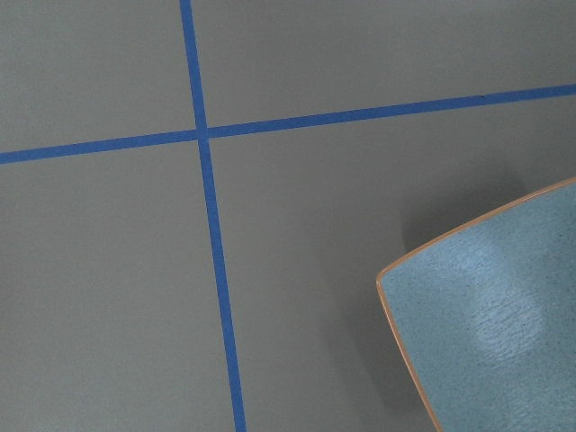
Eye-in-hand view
[request] For this image, determine the depth of the point at <130, 406>.
[reply] 39.5 centimeters
[request] Give me the depth of the point at <120, 267>.
[reply] 39.2 centimeters
[request] Range to the plate at <486, 325>?
[reply] 34.9 centimeters
[request] What depth would a depth sensor at the camera report for the point at <48, 97>?
[reply] 38.7 centimeters
[request] depth of the point at <42, 205>
[reply] 38.9 centimeters
[request] What depth would a depth sensor at the camera report for the point at <242, 405>?
[reply] 39.9 centimeters
[request] Estimate the true distance between the point at <217, 166> and the plate at <486, 325>.
[reply] 27.4 centimeters
[request] What is the distance between the point at <120, 267> and the point at <242, 405>, measured point to point?
[reply] 17.5 centimeters
